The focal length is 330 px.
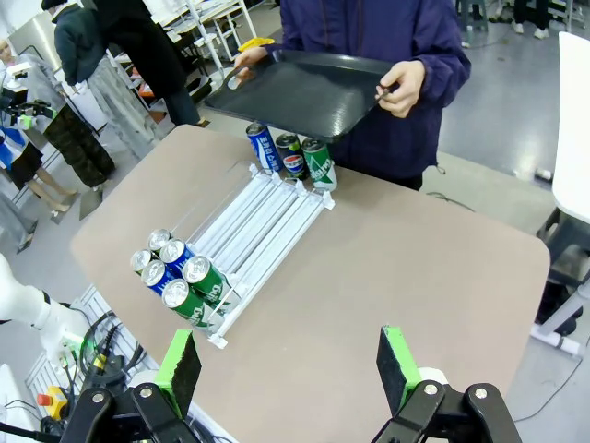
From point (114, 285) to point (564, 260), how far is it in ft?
6.09

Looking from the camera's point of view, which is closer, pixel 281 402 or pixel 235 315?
pixel 281 402

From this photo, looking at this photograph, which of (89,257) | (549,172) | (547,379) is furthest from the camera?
(549,172)

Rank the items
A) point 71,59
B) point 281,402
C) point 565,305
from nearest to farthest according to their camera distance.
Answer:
point 281,402 → point 565,305 → point 71,59

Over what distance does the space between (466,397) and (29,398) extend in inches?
51.08

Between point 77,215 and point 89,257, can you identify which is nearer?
point 89,257

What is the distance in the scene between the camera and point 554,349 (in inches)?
44.61

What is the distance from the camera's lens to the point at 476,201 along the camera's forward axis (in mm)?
1649

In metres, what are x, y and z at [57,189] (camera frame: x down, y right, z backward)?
(-0.396, -2.361, -2.730)

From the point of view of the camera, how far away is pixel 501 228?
0.57m

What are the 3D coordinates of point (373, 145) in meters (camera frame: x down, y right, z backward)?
(-0.199, 0.185, -0.765)

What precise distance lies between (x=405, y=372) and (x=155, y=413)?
93mm

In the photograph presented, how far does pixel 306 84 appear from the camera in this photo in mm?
664

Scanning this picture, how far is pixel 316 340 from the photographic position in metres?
0.56

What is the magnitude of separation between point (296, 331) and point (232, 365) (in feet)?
0.44

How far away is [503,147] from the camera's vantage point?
1.80 meters

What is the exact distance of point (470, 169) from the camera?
1778 mm

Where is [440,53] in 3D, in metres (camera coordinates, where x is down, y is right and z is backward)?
(-0.365, 0.299, -0.585)

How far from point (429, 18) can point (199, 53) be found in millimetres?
3159

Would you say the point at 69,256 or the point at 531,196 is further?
the point at 69,256

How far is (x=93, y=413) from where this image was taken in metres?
0.09

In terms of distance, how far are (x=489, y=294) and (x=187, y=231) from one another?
2.225 ft

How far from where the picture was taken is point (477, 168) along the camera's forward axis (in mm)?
1771
